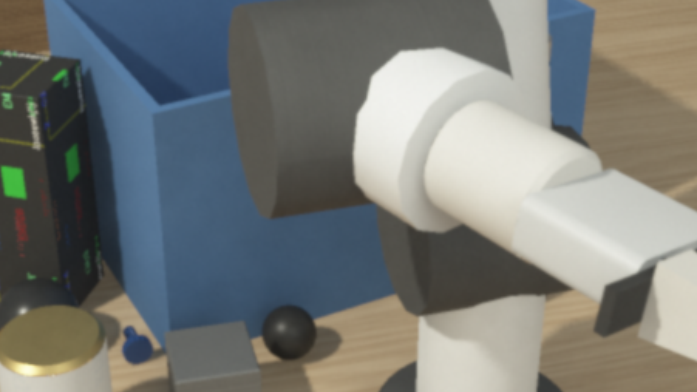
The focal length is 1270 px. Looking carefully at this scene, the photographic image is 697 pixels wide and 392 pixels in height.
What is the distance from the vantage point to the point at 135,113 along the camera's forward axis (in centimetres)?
91.1

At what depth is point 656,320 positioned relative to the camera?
1.607 ft

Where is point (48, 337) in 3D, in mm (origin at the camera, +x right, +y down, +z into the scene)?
(-199, 94, 837)

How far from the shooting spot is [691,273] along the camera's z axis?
48.1 centimetres

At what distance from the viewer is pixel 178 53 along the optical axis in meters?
1.152

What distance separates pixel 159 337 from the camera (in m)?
1.002

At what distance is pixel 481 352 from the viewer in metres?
0.817

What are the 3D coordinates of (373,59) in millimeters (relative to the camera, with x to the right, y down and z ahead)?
(11, -63, 582)

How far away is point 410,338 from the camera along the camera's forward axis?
101.9 centimetres

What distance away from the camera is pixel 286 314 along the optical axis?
0.974 metres

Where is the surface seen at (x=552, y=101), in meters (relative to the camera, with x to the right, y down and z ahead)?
(0.167, -0.078, 1.055)

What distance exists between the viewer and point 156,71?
1150 mm
